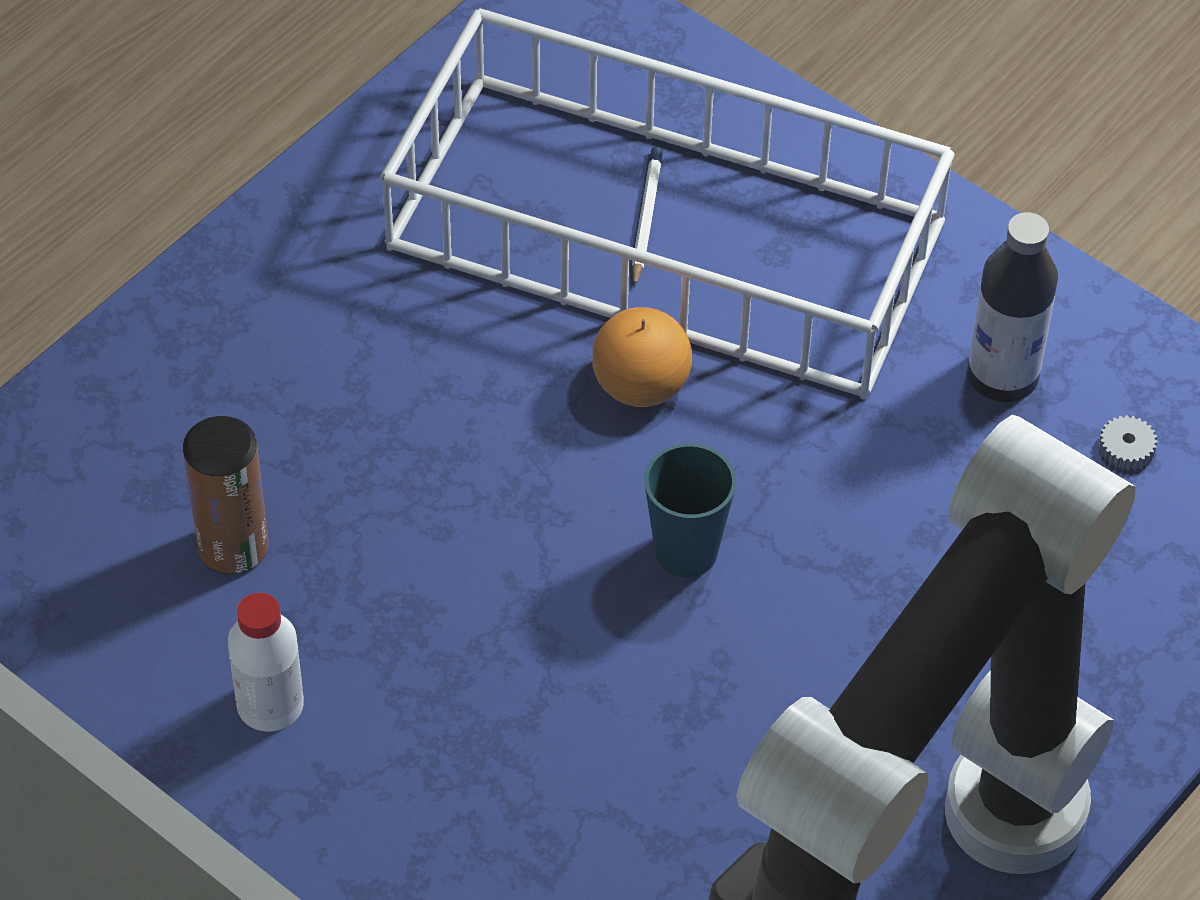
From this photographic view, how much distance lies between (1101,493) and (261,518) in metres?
0.746

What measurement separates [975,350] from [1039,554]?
63.2 cm

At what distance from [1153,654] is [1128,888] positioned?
0.901 meters

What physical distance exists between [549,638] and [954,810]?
33.0cm

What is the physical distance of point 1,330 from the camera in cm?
375.0

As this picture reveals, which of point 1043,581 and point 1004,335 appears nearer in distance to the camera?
point 1043,581

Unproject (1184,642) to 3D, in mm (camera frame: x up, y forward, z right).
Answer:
(-142, 2513, 431)

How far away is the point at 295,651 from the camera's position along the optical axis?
7.897ft

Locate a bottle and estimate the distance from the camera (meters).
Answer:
(265, 664), 2.390 meters

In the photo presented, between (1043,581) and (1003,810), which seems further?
(1003,810)

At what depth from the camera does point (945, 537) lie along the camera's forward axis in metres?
2.566

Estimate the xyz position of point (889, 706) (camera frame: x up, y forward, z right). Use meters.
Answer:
(-0.148, 1.968, 0.167)

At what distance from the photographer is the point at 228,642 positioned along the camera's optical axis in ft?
7.881

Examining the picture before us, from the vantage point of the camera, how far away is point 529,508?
2578 millimetres

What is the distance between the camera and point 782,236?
2.737 meters

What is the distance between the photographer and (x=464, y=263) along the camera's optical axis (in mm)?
2703

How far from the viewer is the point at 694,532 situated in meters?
2.482

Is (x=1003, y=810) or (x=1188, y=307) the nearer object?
(x=1003, y=810)

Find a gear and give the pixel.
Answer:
(1127, 443)
